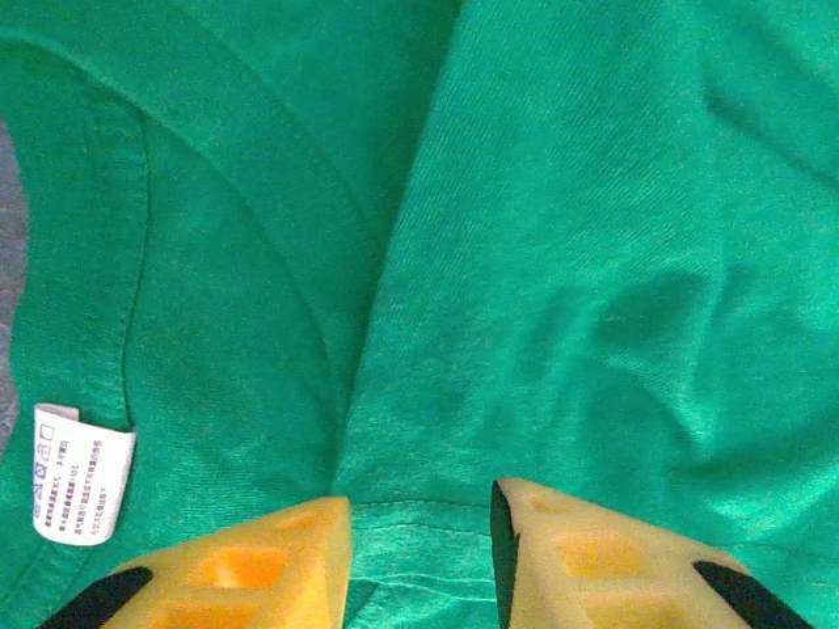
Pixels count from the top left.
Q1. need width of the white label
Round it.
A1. 0.02 meters.

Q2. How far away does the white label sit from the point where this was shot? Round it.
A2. 0.11 meters.

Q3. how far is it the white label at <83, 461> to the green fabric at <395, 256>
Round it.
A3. 0.08 meters.

